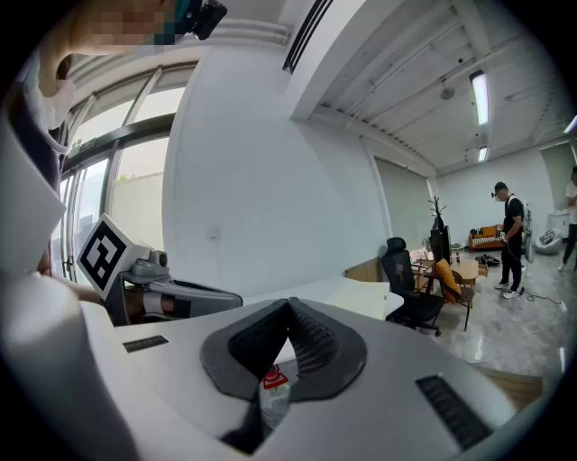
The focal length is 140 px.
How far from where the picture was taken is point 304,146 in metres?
1.242

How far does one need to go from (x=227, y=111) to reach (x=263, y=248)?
1.372 metres

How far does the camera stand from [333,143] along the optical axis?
140.0 cm

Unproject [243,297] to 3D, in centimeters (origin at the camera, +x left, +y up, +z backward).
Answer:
(32.6, -48.1, -89.4)

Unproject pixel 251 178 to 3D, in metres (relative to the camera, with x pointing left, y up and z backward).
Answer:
(0.303, 0.416, -1.019)

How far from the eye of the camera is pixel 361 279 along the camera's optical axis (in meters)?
1.263

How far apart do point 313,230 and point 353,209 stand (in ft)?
1.889

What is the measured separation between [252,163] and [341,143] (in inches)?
45.52

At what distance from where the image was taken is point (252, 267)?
94.7 centimetres

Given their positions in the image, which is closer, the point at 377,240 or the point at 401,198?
the point at 377,240

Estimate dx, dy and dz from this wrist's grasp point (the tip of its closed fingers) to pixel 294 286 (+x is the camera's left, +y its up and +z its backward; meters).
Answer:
(-0.048, -0.393, -0.929)

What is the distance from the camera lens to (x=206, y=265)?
0.842m

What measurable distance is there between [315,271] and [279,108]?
174.8 cm

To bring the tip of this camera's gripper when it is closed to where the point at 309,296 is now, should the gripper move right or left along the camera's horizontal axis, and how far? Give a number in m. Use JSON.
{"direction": "right", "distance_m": 0.126}

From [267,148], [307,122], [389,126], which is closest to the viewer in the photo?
[267,148]

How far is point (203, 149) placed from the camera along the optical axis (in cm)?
90.8

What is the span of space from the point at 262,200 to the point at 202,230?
0.500m

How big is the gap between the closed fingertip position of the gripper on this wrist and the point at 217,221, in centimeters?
94.8

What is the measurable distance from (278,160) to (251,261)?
880 mm

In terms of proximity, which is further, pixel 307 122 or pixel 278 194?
pixel 307 122

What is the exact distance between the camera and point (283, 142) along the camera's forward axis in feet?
3.826

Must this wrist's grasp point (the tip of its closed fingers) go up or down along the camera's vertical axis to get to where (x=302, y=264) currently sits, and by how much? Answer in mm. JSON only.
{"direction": "down", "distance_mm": 219}

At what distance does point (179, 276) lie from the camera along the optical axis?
76.6 cm

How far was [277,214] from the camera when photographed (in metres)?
1.060

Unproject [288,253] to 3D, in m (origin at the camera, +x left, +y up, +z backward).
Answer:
(0.002, -0.178, -1.054)

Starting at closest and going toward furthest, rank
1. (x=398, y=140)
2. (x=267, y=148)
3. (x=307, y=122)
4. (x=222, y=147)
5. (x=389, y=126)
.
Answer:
(x=222, y=147) < (x=267, y=148) < (x=307, y=122) < (x=389, y=126) < (x=398, y=140)

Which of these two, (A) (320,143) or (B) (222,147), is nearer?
(B) (222,147)
